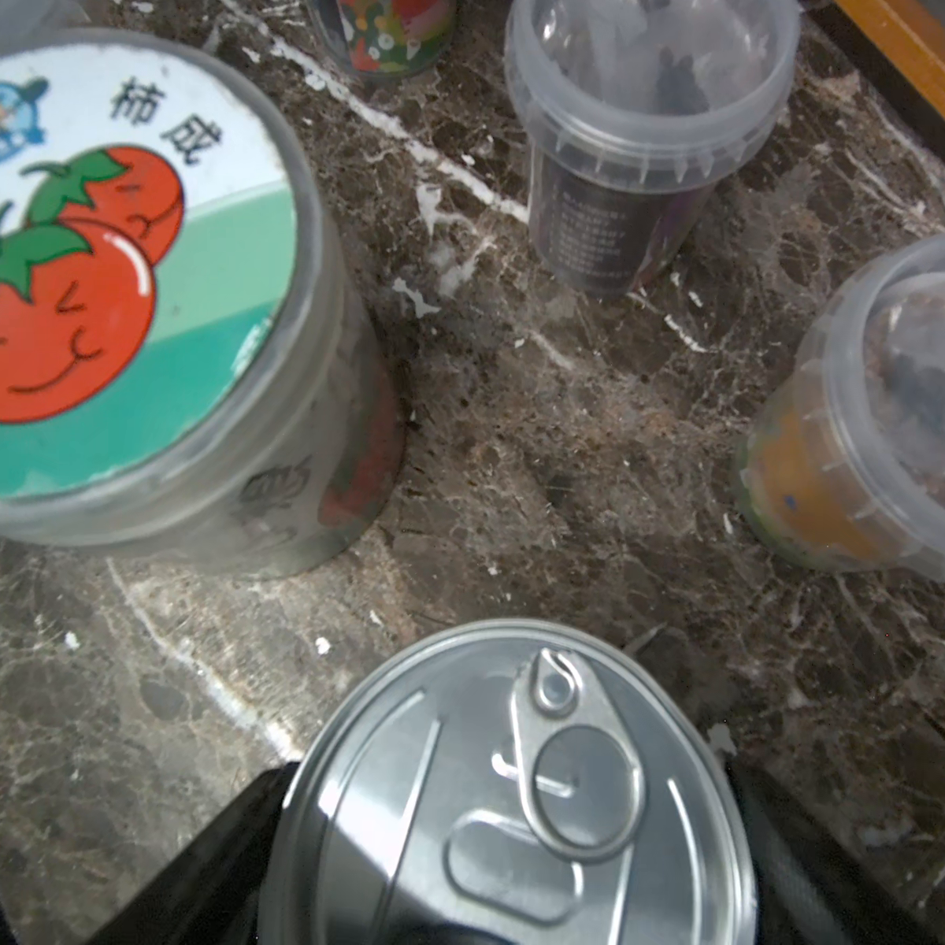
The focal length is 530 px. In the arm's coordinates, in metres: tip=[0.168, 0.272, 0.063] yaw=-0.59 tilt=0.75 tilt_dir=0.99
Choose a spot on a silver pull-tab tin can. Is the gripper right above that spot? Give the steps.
Silver pull-tab tin can: at (509, 785)
Where the gripper would land: (508, 788)
Offset right in the image ≈ -0.001 m
Offset up in the image ≈ 0.004 m
Image right, in the arm's axes = (cos(yaw), sin(yaw)) = (cos(-0.59), sin(-0.59)) = (0.831, -0.556)
Image up, in the arm's axes = (-sin(yaw), cos(yaw)) = (0.556, 0.831)
Move = offset right × image right + offset up × image up = -0.001 × (0.831, -0.556) + 0.004 × (0.556, 0.831) = (0.001, 0.004) m
Target = tip + move = (0.168, 0.272) + (0.001, 0.004) = (0.169, 0.276) m
Distance to move = √(0.001² + 0.004²) = 0.004 m
Lined up (within 0.02 m)? 0.004 < 0.02, so yes
